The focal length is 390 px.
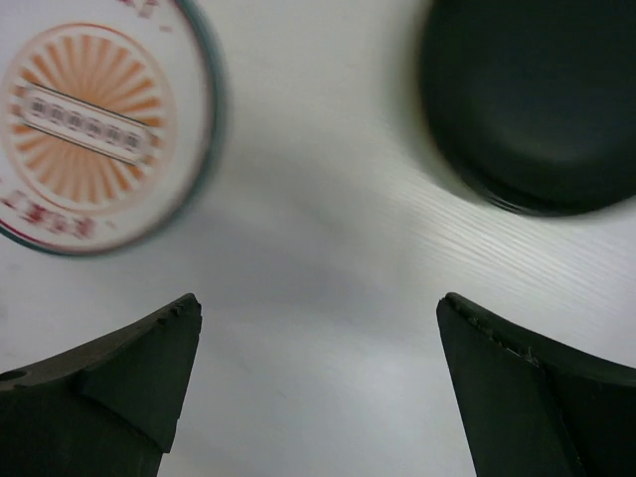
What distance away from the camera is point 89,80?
0.805 feet

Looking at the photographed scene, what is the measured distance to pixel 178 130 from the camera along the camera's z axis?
0.799 ft

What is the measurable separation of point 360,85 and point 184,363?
17.9 centimetres

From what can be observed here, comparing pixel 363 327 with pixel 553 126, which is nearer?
pixel 553 126

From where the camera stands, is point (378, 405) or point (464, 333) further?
point (378, 405)

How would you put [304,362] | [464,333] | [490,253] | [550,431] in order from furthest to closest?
[304,362]
[490,253]
[464,333]
[550,431]

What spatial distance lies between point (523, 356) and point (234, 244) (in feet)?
0.635

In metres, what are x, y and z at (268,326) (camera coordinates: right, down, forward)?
(-0.035, 0.055, 0.253)

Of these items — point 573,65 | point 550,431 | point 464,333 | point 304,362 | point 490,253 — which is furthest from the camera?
point 304,362

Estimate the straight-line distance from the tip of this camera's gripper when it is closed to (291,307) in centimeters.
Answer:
10.5

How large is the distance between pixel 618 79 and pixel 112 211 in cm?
29.8

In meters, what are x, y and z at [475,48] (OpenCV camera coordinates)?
(0.078, -0.098, 0.197)

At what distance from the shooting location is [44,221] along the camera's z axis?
0.261 m

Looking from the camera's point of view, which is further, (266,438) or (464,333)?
(266,438)

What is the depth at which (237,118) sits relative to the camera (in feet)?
0.785

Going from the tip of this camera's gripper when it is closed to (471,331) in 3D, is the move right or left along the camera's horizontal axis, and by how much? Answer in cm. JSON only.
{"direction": "right", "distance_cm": 4.6}

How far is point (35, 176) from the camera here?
10.12 inches

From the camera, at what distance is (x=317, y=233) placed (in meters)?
0.242

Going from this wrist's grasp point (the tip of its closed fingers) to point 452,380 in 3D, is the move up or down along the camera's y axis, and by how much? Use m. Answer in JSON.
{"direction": "down", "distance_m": 0.024}

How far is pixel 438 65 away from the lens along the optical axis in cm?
19.8

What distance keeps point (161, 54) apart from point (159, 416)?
0.710 feet

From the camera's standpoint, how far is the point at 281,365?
256mm

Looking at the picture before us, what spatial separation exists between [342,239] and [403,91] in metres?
0.094

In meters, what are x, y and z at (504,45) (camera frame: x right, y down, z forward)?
(0.092, -0.099, 0.196)

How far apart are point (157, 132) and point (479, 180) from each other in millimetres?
195

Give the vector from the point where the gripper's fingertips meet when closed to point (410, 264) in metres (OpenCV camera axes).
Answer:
(0.056, -0.009, 0.090)

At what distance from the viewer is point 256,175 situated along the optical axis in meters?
0.242
